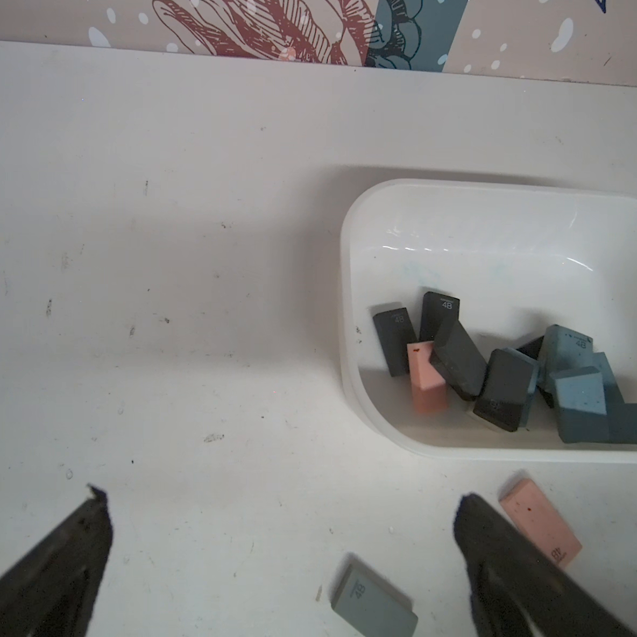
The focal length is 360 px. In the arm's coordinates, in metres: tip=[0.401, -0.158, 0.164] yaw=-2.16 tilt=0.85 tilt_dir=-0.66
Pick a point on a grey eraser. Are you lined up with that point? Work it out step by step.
Grey eraser: pixel (364, 604)
Going straight down, the gripper lands at: (258, 481)
Gap right in the picture ≈ 0.062 m
Gap up in the picture ≈ -0.061 m
Picture right, in the arm's axes = (cos(yaw), sin(yaw)) = (cos(-2.16), sin(-2.16)) = (-0.556, -0.831)
Picture up, in the arm's axes = (-sin(yaw), cos(yaw)) = (0.831, -0.556)
Move = gap right × picture right + gap up × picture up = 0.062 × (-0.556, -0.831) + (-0.061) × (0.831, -0.556) = (-0.085, -0.018) m
Target = tip + move = (0.401, -0.158) + (-0.085, -0.018) = (0.316, -0.176) m
Length of the move = √((-0.085)² + (-0.018)²) = 0.087 m
Lined up (within 0.02 m)? 0.087 ≥ 0.02, so no
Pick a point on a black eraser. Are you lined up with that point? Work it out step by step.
Black eraser: pixel (393, 324)
Going straight down, the gripper lands at: (258, 481)
Gap right in the picture ≈ 0.095 m
Gap up in the picture ≈ 0.099 m
Picture right, in the arm's axes = (cos(yaw), sin(yaw)) = (cos(-2.16), sin(-2.16)) = (-0.556, -0.831)
Picture up, in the arm's axes = (-sin(yaw), cos(yaw)) = (0.831, -0.556)
Move = gap right × picture right + gap up × picture up = 0.095 × (-0.556, -0.831) + 0.099 × (0.831, -0.556) = (0.029, -0.134) m
Target = tip + move = (0.401, -0.158) + (0.029, -0.134) = (0.430, -0.292) m
Length of the move = √(0.029² + (-0.134)²) = 0.137 m
Lined up (within 0.02 m)? 0.137 ≥ 0.02, so no
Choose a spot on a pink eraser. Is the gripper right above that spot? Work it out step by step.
Pink eraser: pixel (525, 503)
Going straight down, the gripper lands at: (258, 481)
Gap right in the picture ≈ 0.172 m
Gap up in the picture ≈ -0.013 m
Picture right, in the arm's axes = (cos(yaw), sin(yaw)) = (cos(-2.16), sin(-2.16)) = (-0.556, -0.831)
Picture up, in the arm's axes = (-sin(yaw), cos(yaw)) = (0.831, -0.556)
Move = gap right × picture right + gap up × picture up = 0.172 × (-0.556, -0.831) + (-0.013) × (0.831, -0.556) = (-0.106, -0.136) m
Target = tip + move = (0.401, -0.158) + (-0.106, -0.136) = (0.295, -0.294) m
Length of the move = √((-0.106)² + (-0.136)²) = 0.172 m
Lined up (within 0.02 m)? 0.172 ≥ 0.02, so no
